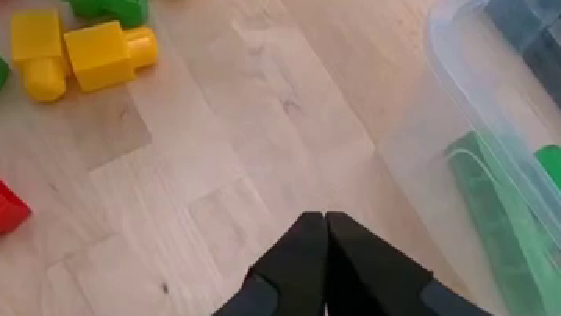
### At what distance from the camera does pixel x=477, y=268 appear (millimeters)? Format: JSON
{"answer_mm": 326}

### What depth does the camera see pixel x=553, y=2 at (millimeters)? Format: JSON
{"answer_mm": 307}

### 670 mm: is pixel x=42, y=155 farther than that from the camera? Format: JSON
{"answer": false}

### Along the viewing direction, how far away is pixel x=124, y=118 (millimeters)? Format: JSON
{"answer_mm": 351}

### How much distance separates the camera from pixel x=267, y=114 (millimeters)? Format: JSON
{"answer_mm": 367}

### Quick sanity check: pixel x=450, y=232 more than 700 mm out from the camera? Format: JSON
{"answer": false}

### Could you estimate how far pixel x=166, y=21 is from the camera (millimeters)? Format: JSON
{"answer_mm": 382}

